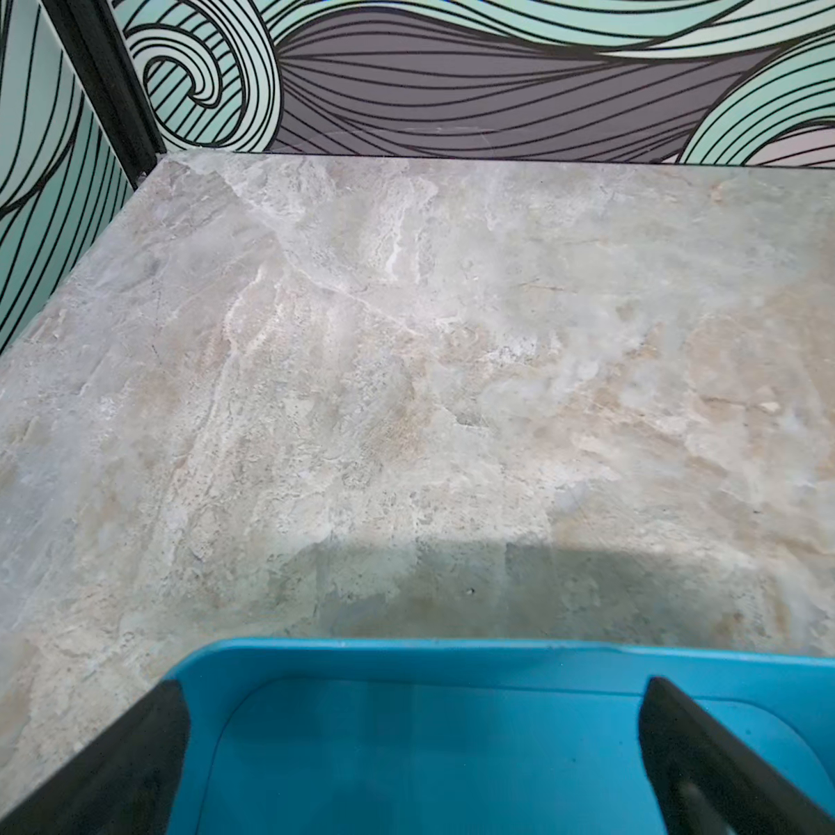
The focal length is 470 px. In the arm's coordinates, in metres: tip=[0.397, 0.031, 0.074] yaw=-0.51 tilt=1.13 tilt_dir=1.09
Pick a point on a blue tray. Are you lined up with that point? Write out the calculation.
Blue tray: at (340, 735)
Spot straight below the gripper: (418, 743)
Gap right in the image ≈ -0.024 m
Gap up in the image ≈ 0.002 m
Image right, in the arm's axes = (cos(yaw), sin(yaw)) = (cos(-0.51), sin(-0.51)) = (0.873, -0.488)
Image up, in the arm's axes = (-sin(yaw), cos(yaw)) = (0.488, 0.873)
Move = gap right × image right + gap up × image up = -0.024 × (0.873, -0.488) + 0.002 × (0.488, 0.873) = (-0.020, 0.013) m
Target = tip + move = (0.397, 0.031) + (-0.020, 0.013) = (0.377, 0.044) m
Length of the move = √((-0.020)² + 0.013²) = 0.024 m
Lined up (within 0.02 m)? 0.024 ≥ 0.02, so no
